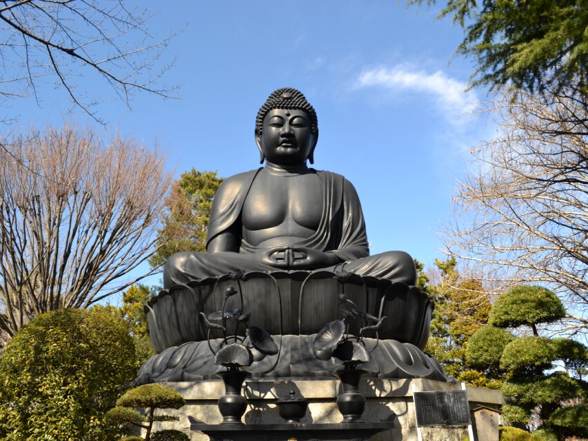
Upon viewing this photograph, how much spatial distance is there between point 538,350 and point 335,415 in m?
4.61

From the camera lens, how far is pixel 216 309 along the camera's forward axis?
18.8 feet

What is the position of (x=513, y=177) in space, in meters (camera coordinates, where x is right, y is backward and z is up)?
(4.12, -10.48, 0.81)

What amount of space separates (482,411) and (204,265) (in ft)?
10.8

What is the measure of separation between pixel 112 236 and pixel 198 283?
7.60m

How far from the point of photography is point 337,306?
5.58 metres

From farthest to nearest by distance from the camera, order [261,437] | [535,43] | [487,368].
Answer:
1. [487,368]
2. [535,43]
3. [261,437]

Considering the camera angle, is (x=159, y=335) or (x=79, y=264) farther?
(x=79, y=264)

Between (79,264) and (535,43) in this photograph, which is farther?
(79,264)

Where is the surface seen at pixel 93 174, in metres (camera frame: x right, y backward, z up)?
(-4.39, -12.34, 1.00)

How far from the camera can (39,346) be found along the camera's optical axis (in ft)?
16.3

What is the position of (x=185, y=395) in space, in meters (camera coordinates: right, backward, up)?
(-0.95, -4.92, -1.53)

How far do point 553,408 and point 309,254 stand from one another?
5.00 meters

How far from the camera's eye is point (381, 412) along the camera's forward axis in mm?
4881

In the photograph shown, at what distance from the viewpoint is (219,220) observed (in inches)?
290

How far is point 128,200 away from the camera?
1285cm

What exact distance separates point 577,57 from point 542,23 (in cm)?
106

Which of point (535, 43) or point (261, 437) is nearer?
point (261, 437)

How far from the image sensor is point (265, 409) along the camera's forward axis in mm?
4717

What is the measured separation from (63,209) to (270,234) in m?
6.60

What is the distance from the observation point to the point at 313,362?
17.1 feet

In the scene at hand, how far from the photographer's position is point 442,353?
1809 centimetres

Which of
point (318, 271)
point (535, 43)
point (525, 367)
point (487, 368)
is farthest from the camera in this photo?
point (487, 368)
